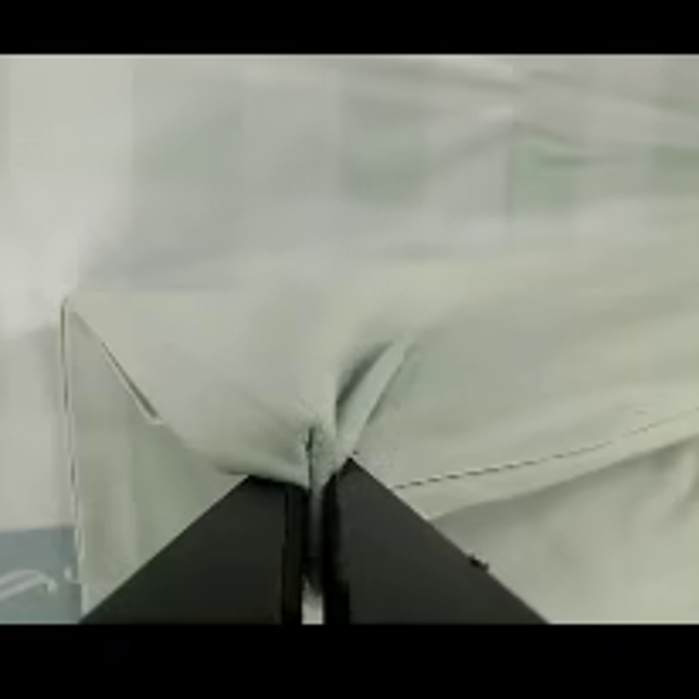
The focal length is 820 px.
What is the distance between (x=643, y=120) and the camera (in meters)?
0.367

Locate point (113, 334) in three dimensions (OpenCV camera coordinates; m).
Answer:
(-0.080, -0.005, 0.275)

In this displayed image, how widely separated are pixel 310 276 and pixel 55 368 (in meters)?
0.098

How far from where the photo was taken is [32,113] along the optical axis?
0.850 ft

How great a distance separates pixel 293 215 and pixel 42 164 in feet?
0.293

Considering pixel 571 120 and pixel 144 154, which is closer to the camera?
pixel 144 154

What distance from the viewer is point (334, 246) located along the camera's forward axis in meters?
0.311

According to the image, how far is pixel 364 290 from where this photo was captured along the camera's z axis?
31.6 centimetres

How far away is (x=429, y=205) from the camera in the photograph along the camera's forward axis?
32.6 centimetres

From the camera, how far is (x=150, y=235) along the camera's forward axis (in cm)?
28.0

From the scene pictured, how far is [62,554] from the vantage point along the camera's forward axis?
0.280m

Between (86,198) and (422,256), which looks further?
(422,256)

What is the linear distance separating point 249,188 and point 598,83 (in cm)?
16.5

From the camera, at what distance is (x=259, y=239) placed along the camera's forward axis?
0.976 ft

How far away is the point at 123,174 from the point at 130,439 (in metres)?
0.091

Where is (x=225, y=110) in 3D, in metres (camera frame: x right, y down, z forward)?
(-0.044, -0.084, 0.286)

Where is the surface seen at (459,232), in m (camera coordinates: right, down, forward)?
(0.045, -0.048, 0.334)

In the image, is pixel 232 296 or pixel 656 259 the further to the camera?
pixel 656 259

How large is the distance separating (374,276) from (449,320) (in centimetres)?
3.6

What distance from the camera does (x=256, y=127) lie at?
29.2cm

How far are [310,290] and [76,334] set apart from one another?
0.087 metres
